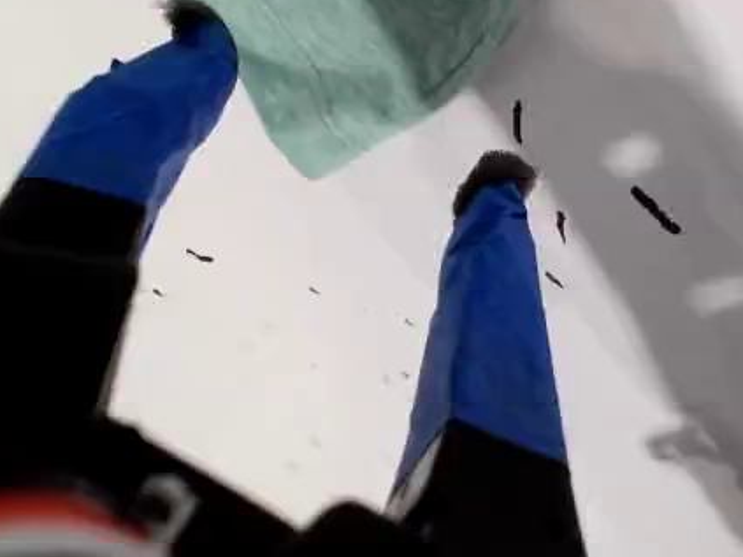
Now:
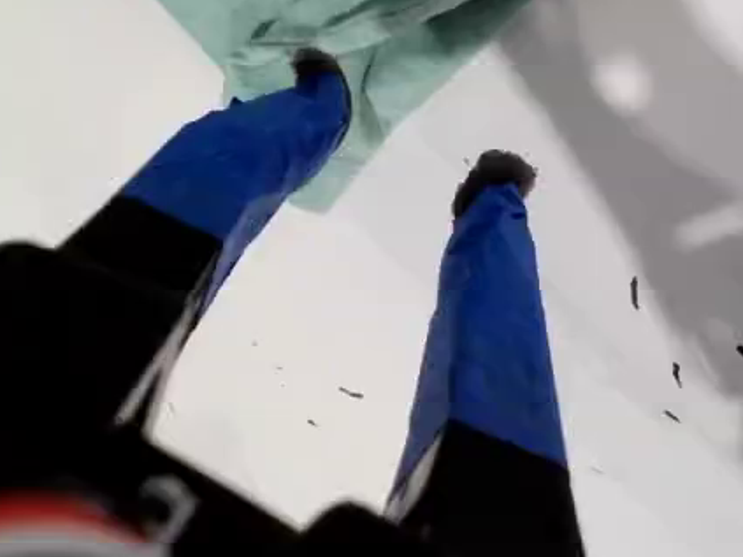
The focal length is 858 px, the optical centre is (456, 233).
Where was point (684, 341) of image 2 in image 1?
[564, 188]
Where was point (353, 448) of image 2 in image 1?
[207, 325]
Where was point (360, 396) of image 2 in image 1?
[210, 259]
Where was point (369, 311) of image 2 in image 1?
[213, 154]
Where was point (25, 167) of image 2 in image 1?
out of view
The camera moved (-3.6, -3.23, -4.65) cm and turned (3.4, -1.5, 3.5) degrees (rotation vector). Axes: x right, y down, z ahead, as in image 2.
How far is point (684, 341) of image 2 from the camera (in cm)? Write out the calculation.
Same point in image 1: (564, 188)
Lens distortion: small
With the camera's turn undone = (564, 188) rotated by (-3.4, 1.5, -3.5) degrees = (585, 232)
Shift in y = 232 - 341 = -109 px
Pixels from centre = 232 - 233 = -1 px
Depth = (focal length × move down - pixels from centre × move ahead) / shift = (858 × (-3.23) - (-1) × (-4.65)) / (-109) = (-2771.34 - 4.65) / (-109) = -2775.99 / (-109) = 25.5 cm
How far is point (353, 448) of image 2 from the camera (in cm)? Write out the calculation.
Same point in image 1: (207, 325)
Lens distortion: small
With the camera's turn undone = (207, 325) rotated by (-3.4, 1.5, -3.5) degrees = (237, 390)
Shift in x = 237 - 353 = -116 px
Pixels from centre = 237 - 456 = -219 px
Depth = (focal length × move right - pixels from centre × move ahead) / shift = (858 × (-3.6) - (-219) × (-4.65)) / (-116) = (-3088.8 - 1018.35) / (-116) = -4107.15 / (-116) = 35.4 cm
